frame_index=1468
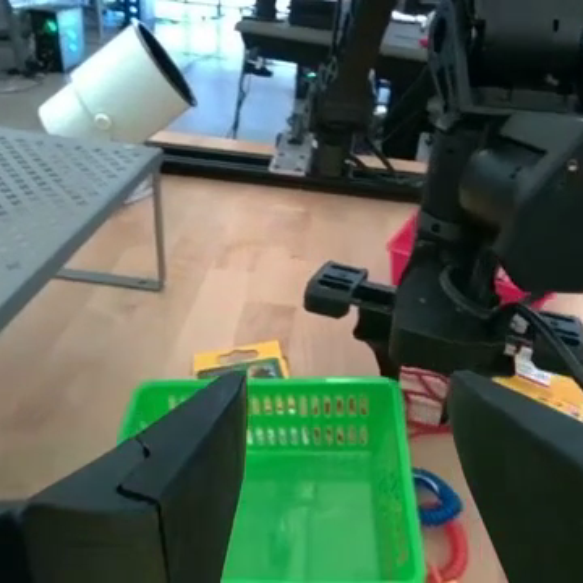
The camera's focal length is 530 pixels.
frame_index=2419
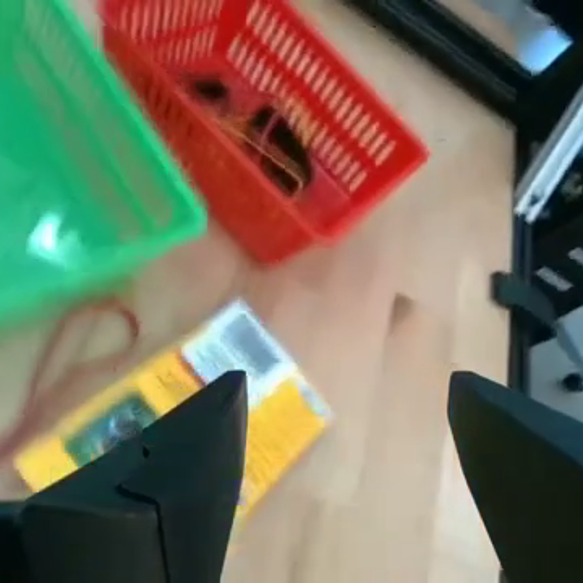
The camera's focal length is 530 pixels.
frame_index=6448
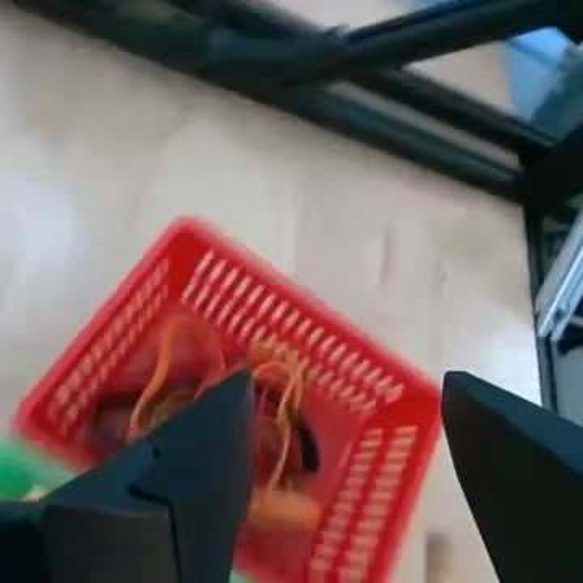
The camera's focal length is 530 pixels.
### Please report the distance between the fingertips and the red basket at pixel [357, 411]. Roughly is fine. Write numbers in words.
Fifteen centimetres.

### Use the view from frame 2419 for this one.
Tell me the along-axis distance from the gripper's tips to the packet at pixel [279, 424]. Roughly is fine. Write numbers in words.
Ten centimetres.

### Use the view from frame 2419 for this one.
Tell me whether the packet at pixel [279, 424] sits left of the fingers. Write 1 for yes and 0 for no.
1

